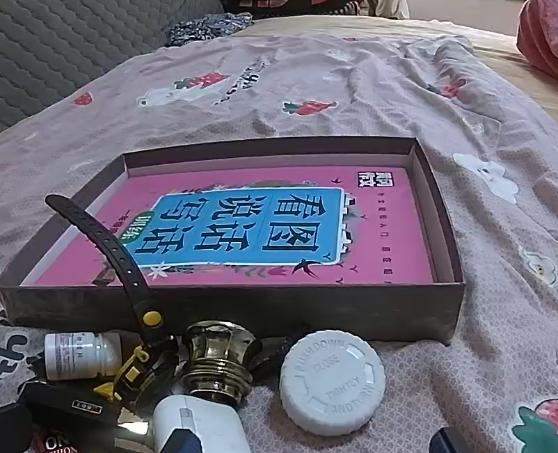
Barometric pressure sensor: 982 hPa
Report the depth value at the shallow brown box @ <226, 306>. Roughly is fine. roughly 0.22m
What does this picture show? It shows a shallow open box with a pink book in it on a patterned bed cover, with several small items gathered in front.
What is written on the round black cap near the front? The round cap is white, not black, and its raised lettering includes the words "push down".
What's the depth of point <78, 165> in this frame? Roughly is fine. roughly 0.50m
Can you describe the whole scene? A bed is spread with a pale cover printed with strawberries and white shapes, and a grey quilted surface rises at the upper left. A shallow dark-edged box on the bed holds a pink item with a blue panel of Chinese characters. In front of it are a watch with a dark strap, a shiny brass-coloured piece, a small white bottle, a white cap and other small things.
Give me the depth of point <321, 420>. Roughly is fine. roughly 0.17m
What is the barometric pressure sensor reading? The barometric pressure sensor reads 982 hPa.
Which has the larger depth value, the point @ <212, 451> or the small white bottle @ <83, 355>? the small white bottle
